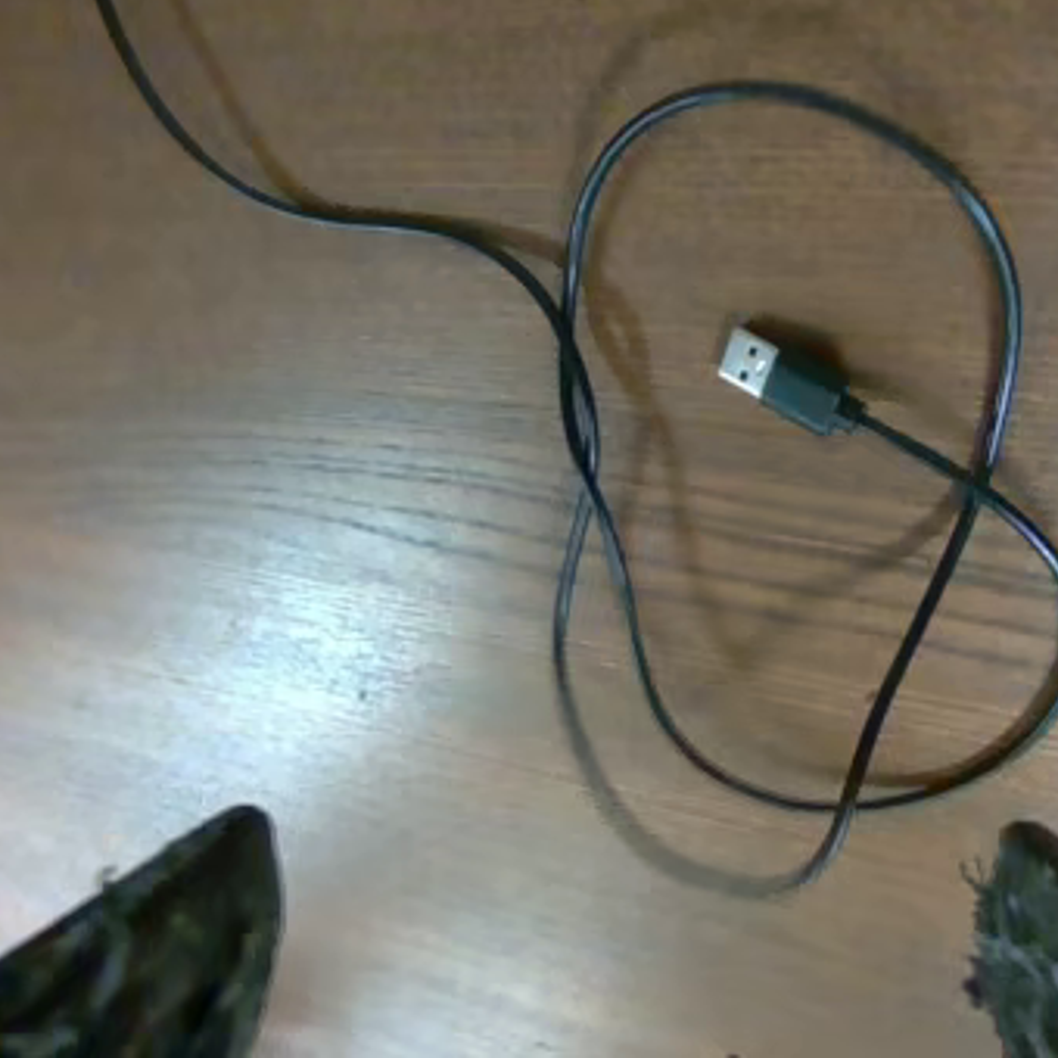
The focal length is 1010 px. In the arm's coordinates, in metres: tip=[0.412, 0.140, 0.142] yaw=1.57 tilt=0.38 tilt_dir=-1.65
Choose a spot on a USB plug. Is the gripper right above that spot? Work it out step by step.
USB plug: at (779, 374)
Going straight down, the gripper lands at: (890, 416)
Offset right in the picture ≈ -0.024 m
Offset up in the picture ≈ 0.008 m
Picture right, in the arm's axes = (cos(yaw), sin(yaw)) = (cos(1.57), sin(1.57)) = (0.001, 1.000)
Picture up, in the arm's axes = (-sin(yaw), cos(yaw)) = (-1.000, 0.001)
Move = offset right * picture right + offset up * picture up = -0.024 * (0.001, 1.000) + 0.008 * (-1.000, 0.001) = (-0.008, -0.024) m
Target = tip + move = (0.412, 0.140) + (-0.008, -0.024) = (0.404, 0.116) m
Length of the move = sqrt((-0.008)^2 + (-0.024)^2) = 0.025 m
Lined up (within 0.02 m)? 0.025 >= 0.02, so no
